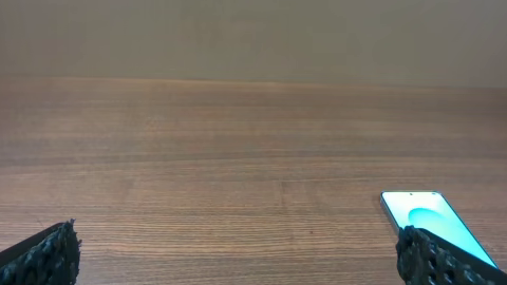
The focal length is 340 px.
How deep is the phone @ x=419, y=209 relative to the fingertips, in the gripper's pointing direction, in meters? 0.206 meters ahead.
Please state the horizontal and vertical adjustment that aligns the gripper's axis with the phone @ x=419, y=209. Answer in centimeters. Go 18.0 centimeters right and 16.3 centimeters down.
